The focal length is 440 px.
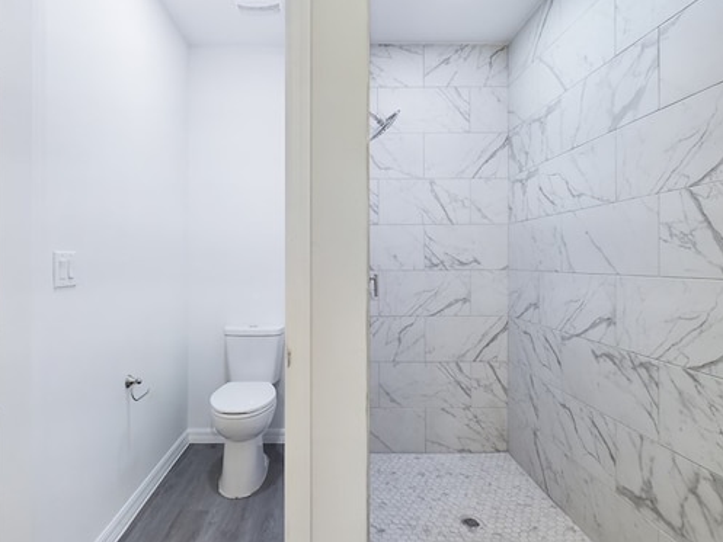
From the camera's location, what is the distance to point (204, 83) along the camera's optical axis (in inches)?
104

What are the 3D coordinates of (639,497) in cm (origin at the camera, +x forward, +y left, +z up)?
(167, -94, -77)

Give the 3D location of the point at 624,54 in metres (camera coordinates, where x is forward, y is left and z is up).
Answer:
(1.65, -0.95, 0.79)

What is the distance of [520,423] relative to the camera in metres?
2.56

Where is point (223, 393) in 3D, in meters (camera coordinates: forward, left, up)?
(2.26, 0.72, -0.62)

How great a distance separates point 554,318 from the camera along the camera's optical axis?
85.4 inches

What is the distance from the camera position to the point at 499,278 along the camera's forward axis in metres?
2.69

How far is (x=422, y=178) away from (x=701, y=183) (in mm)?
1445

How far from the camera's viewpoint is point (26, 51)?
105 centimetres

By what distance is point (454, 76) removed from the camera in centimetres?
261

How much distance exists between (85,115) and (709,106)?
2012mm

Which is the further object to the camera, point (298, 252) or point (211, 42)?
point (211, 42)

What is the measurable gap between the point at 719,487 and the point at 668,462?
178 mm

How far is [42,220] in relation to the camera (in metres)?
1.26

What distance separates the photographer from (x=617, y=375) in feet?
5.72

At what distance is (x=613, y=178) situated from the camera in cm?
174

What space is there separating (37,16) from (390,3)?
160cm

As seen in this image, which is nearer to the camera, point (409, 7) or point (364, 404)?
point (364, 404)

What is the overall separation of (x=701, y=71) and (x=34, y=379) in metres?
2.14

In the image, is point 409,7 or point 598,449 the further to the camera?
point 409,7

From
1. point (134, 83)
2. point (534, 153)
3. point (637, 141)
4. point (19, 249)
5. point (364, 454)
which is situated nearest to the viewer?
point (19, 249)

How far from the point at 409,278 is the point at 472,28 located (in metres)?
1.45

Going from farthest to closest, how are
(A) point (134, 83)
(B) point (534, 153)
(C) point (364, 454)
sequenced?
(B) point (534, 153) → (A) point (134, 83) → (C) point (364, 454)
